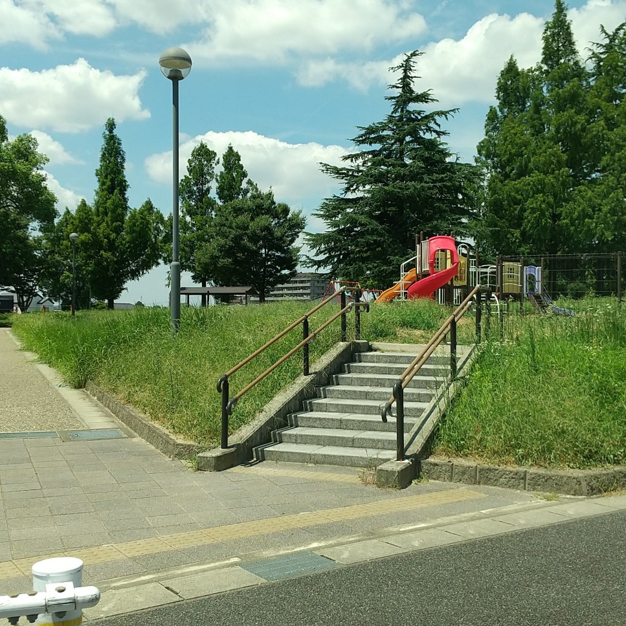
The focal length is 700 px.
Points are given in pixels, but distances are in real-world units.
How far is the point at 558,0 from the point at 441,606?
41430 millimetres

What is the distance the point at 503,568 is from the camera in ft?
15.9

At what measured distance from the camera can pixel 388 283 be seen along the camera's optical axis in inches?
1384

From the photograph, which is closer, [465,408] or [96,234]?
[465,408]

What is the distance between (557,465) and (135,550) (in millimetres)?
4322

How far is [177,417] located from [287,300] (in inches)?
342

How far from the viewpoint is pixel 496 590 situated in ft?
14.6

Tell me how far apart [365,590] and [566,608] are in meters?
1.22

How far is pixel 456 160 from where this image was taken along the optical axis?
35893 mm

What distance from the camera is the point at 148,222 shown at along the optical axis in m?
54.5

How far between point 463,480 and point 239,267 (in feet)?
155

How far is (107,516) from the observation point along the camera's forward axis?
6281 millimetres

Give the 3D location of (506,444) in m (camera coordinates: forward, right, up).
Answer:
(7.47, 2.08, -1.41)

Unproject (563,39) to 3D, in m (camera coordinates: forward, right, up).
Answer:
(38.79, 13.99, 15.26)

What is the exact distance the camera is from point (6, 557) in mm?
5130

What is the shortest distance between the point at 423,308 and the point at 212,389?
594 centimetres

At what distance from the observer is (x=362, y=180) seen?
35189 mm

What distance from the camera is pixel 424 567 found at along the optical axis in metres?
4.89

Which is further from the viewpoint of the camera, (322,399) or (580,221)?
(580,221)

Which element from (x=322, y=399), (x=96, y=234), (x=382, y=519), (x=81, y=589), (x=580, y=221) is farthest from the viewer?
(x=96, y=234)

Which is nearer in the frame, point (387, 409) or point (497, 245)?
point (387, 409)

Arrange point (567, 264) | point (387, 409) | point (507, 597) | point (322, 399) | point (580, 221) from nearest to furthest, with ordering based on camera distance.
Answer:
1. point (507, 597)
2. point (387, 409)
3. point (322, 399)
4. point (567, 264)
5. point (580, 221)

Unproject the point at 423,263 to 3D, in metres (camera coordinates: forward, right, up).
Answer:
(22.57, 3.60, 1.60)
